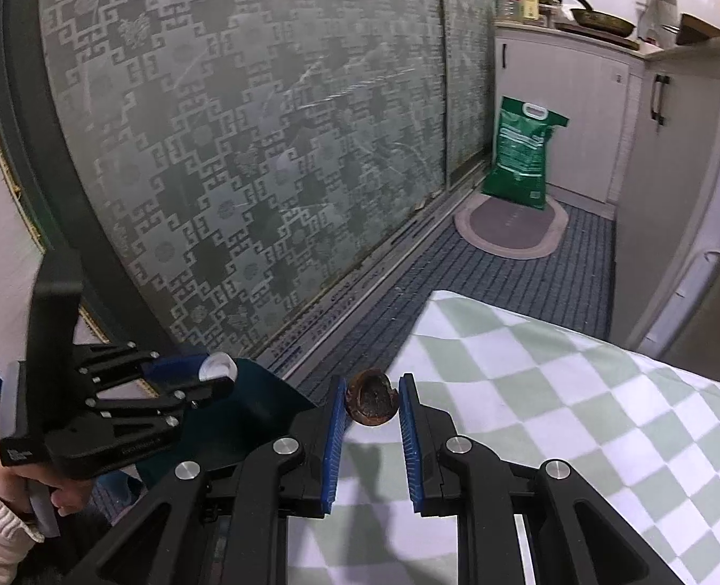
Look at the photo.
Measured from the camera, the spot at (x=424, y=454) is 7.7 cm away.
The z-distance from the camera to the spot at (x=528, y=438) is 14.0 cm.
Taking depth into account, the spot at (x=273, y=173) and the spot at (x=425, y=19) are 58.0 cm apart.
In camera coordinates, the spot at (x=312, y=459) has a depth of 7.9 cm.
From the viewpoint of this photo, the spot at (x=269, y=553) is 4.5 cm away.
